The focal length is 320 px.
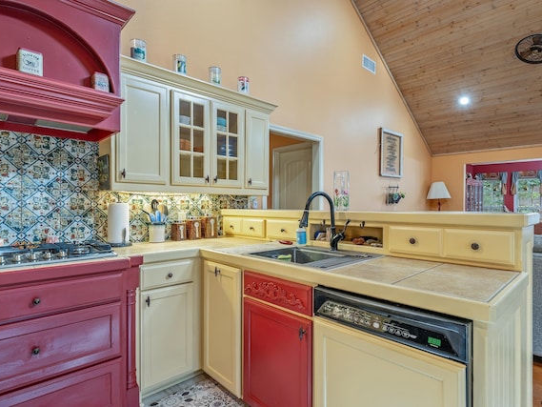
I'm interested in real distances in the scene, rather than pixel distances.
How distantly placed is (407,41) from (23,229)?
5.54 m

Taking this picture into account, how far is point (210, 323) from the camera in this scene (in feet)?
6.98

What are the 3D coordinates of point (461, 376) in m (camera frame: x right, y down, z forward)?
(0.61, 0.55, 1.01)

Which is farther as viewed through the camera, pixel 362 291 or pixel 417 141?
pixel 417 141

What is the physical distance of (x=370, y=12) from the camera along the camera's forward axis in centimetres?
489

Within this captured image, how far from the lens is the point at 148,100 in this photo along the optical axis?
224 cm

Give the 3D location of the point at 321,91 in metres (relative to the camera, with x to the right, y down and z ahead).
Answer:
(0.67, -1.50, 4.26)

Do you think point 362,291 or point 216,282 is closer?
point 362,291

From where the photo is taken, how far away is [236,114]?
9.11 feet

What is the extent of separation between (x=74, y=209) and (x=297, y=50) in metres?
3.07

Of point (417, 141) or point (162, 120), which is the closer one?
point (162, 120)

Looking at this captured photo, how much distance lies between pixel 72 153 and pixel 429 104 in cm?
574

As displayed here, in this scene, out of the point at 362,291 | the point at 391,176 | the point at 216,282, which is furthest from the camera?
the point at 391,176

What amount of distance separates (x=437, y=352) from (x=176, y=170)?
1967mm

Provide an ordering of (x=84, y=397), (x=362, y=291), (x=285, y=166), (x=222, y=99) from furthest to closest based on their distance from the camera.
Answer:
(x=285, y=166) > (x=222, y=99) > (x=84, y=397) > (x=362, y=291)

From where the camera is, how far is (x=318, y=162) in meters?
4.21

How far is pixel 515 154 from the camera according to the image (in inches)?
229

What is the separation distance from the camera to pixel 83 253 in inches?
68.5

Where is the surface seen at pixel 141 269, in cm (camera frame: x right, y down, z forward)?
(-78, 39, 193)

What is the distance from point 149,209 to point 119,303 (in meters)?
1.03

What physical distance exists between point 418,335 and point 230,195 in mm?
2333

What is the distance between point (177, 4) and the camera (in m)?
2.86

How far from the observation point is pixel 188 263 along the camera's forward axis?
2.17 meters
